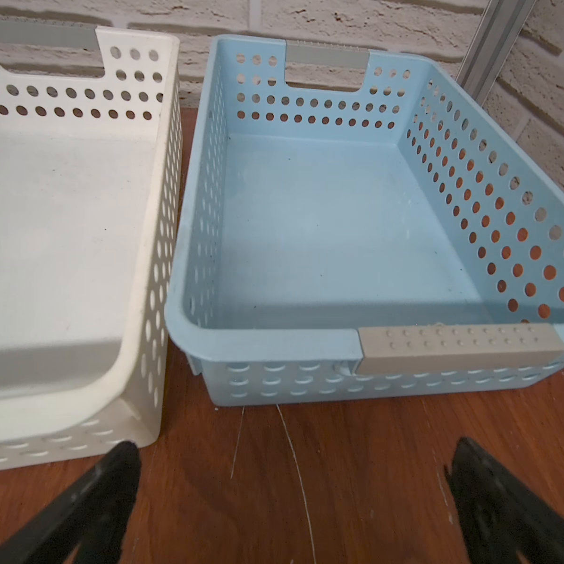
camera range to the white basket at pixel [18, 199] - 228 mm
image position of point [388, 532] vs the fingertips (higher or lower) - lower
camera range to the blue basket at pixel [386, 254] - 246 mm
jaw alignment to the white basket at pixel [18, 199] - left: 202 mm / up: 33 mm
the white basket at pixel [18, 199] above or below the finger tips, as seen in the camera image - above
